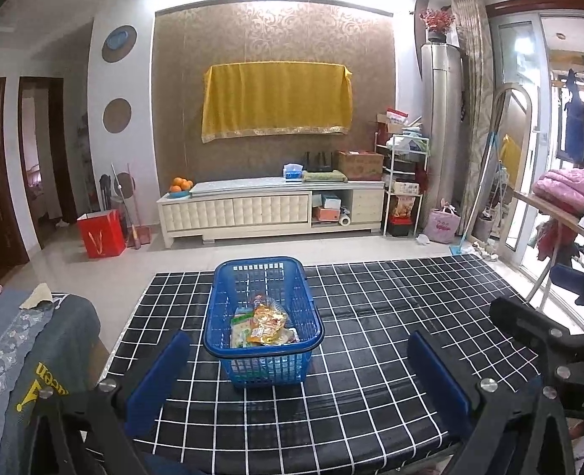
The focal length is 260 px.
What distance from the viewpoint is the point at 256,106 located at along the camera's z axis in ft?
5.455

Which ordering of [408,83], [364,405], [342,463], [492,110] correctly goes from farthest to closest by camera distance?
[408,83] > [492,110] > [364,405] > [342,463]

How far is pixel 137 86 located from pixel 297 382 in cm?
220.9

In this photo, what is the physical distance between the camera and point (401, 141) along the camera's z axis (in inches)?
63.83

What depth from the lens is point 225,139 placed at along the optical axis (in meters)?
1.778

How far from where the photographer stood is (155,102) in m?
1.598

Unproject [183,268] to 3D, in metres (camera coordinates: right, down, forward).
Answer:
(-0.661, 0.182, 1.457)

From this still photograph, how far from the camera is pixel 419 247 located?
5.508ft

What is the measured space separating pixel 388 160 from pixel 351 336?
1568 millimetres

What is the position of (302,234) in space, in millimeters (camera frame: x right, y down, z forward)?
(75, -18, 1839)

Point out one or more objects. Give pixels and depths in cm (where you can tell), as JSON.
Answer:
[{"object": "red bag", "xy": [101, 232], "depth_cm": 152.3}, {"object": "blue plastic basket", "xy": [225, 285]}, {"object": "white TV cabinet", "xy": [272, 207], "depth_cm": 170.1}]

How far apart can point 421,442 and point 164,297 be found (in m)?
0.631

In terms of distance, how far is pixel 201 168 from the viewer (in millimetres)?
1840

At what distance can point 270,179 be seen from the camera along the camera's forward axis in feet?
5.941

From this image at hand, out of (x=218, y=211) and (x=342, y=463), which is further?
(x=218, y=211)

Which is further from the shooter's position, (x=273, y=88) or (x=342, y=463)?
(x=273, y=88)

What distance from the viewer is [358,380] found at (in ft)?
1.231

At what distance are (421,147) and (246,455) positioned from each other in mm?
1949
